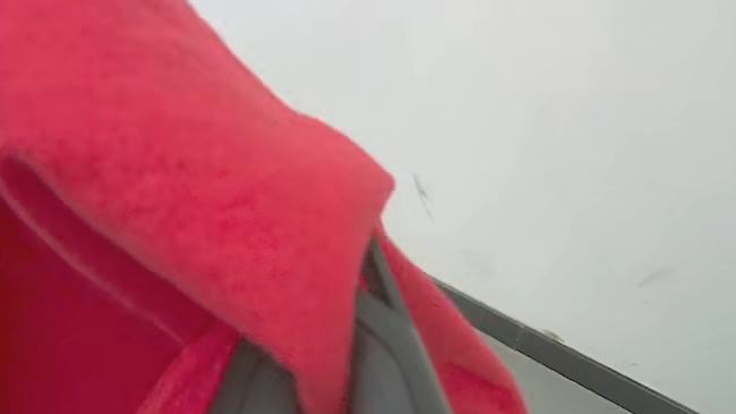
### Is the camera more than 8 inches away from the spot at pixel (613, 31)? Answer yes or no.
Yes

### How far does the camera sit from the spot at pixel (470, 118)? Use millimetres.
543

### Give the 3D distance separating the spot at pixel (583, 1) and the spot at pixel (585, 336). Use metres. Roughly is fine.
0.35

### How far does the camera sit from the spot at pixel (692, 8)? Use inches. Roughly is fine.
17

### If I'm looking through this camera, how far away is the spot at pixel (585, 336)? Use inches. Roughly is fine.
25

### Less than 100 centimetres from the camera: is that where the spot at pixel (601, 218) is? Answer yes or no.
Yes

